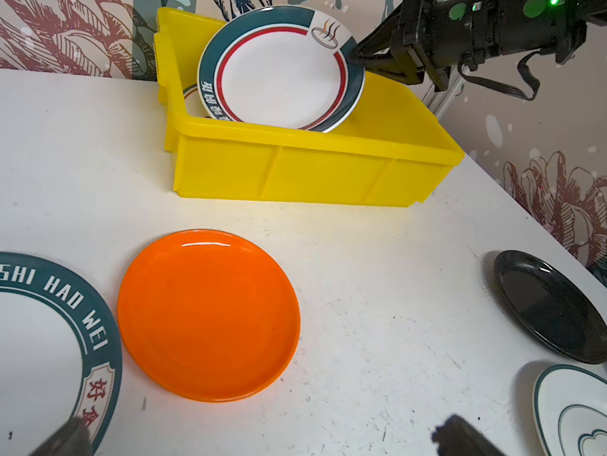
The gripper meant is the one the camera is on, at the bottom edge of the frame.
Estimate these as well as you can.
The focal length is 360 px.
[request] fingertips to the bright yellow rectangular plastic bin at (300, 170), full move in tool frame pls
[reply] It's 4.3 cm right, 3.6 cm down and 32.3 cm forward.
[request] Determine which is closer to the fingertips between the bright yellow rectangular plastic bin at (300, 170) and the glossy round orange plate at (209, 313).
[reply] I'd say the glossy round orange plate.
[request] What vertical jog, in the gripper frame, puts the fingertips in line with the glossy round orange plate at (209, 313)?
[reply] The up/down offset of the glossy round orange plate at (209, 313) from the tool axis, in gripper coordinates, is 10.7 cm down.
